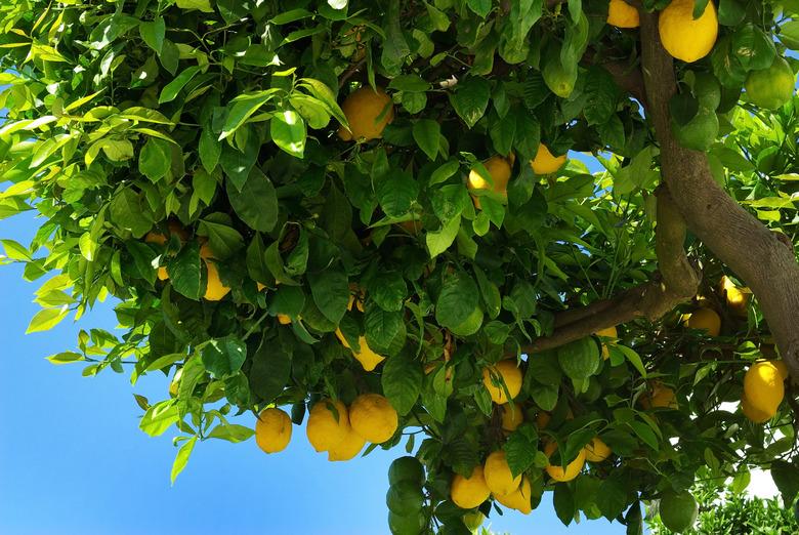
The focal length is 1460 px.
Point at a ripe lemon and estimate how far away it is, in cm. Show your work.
Location: (366, 114)
Edges: (346, 140), (384, 91)
Apparent span = sqrt((384 - 346)^2 + (140 - 91)^2) = 62 px
Real span ≈ 7.9 cm
Depth = focal length * real span / apparent span = 1460 * 7.9 / 62 = 186.0 cm
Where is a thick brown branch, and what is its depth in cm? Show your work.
Location: (639, 295)
Edges: (524, 351), (684, 240)
Apparent span = sqrt((684 - 524)^2 + (351 - 240)^2) = 195 px
Real span ≈ 28.0 cm
Depth = focal length * real span / apparent span = 1460 * 28.0 / 195 = 209.6 cm
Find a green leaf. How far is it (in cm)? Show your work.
Location: (269, 370)
Edges: (264, 400), (275, 340)
Apparent span = sqrt((275 - 264)^2 + (400 - 340)^2) = 61 px
Real span ≈ 8.0 cm
Depth = focal length * real span / apparent span = 1460 * 8.0 / 61 = 191.5 cm
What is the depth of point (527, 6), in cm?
156.3
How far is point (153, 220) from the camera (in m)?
1.835
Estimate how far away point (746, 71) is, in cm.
181.3
